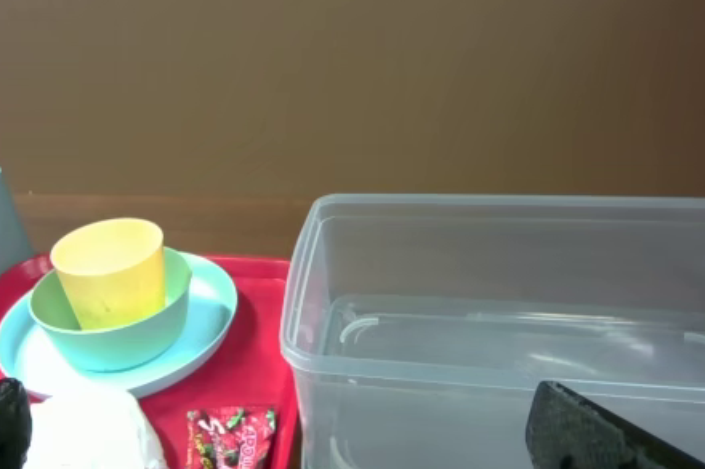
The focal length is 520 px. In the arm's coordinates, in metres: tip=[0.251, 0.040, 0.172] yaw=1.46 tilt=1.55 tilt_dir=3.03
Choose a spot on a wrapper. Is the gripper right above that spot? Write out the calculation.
Wrapper: pixel (233, 456)
Where the gripper would land: below the image
Offset right in the image ~ -0.036 m
Offset up in the image ~ 0.135 m
Image right, in the arm's axes = (cos(yaw), sin(yaw)) = (cos(1.46), sin(1.46)) = (0.111, 0.994)
Image up, in the arm's axes = (-sin(yaw), cos(yaw)) = (-0.994, 0.111)
Move = offset right * image right + offset up * image up = -0.036 * (0.111, 0.994) + 0.135 * (-0.994, 0.111) = (-0.138, -0.021) m
Target = tip + move = (0.251, 0.040) + (-0.138, -0.021) = (0.113, 0.019) m
Length of the move = sqrt((-0.138)**2 + (-0.021)**2) = 0.140 m
Lined up (within 0.02 m)? 0.140 >= 0.02, so no
